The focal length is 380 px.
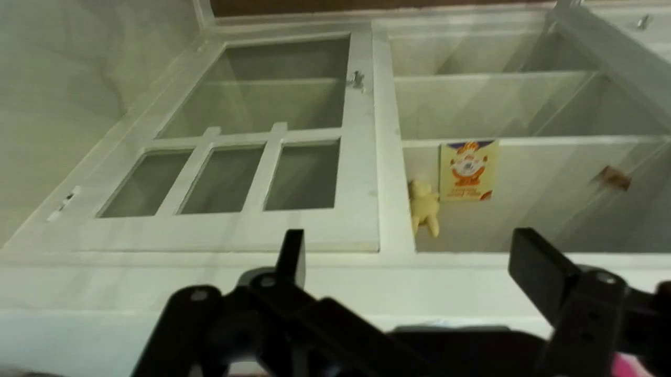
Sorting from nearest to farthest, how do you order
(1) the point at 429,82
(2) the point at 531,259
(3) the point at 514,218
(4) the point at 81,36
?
(2) the point at 531,259, (4) the point at 81,36, (3) the point at 514,218, (1) the point at 429,82

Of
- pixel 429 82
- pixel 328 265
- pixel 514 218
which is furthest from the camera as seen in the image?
pixel 429 82

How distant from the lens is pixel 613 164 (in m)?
0.700

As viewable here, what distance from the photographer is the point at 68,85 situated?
0.650 metres

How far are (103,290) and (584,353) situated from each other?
1.538ft

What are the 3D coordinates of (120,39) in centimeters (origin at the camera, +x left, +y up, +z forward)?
(44.6, 31.3, 79.1)

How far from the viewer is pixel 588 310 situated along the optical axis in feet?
0.308

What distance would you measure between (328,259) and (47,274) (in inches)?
12.82

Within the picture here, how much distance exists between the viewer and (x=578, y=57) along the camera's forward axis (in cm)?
97.1

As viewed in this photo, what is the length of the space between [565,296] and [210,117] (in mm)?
873

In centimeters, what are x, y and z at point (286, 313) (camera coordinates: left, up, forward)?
(1.3, -3.1, 9.8)

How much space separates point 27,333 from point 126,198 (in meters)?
0.219

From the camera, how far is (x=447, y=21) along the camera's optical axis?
1.126 meters

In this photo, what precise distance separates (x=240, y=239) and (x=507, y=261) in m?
0.315

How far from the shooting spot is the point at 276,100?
0.958 m

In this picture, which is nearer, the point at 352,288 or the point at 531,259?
the point at 531,259

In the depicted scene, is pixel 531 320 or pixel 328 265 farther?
pixel 328 265

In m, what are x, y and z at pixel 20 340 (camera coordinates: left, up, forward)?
(0.380, -0.179, 0.460)

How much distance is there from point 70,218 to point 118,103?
311 millimetres

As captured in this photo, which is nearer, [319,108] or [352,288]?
[352,288]

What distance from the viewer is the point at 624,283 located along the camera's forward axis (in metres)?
0.115

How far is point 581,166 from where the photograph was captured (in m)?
0.708

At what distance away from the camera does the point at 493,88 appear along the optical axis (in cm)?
89.9
